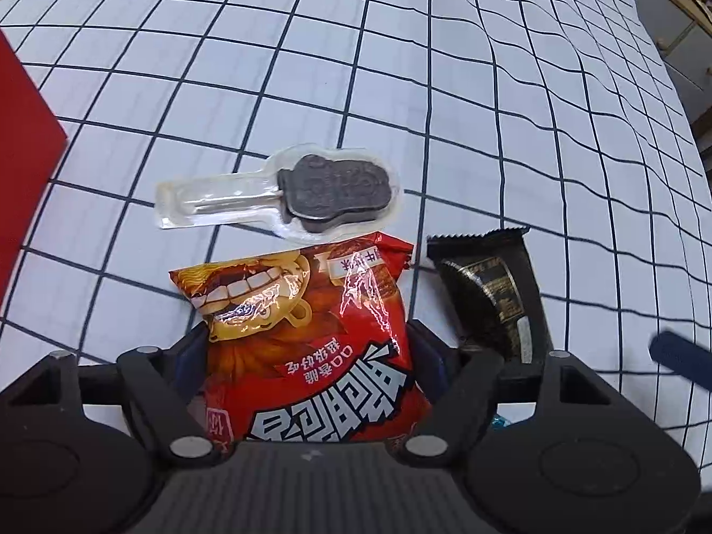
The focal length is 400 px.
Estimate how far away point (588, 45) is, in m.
0.275
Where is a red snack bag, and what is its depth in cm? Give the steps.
Location: (309, 358)
Edges: (208, 367), (405, 331)
Size in the image = √((405 - 208)² + (367 - 331)²) = 200 px
Physical size ≈ 6.8 cm
Depth = focal length × physical size / size in the image = 400 × 6.8 / 200 = 13.6 cm
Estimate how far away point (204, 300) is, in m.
0.132
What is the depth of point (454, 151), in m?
0.209
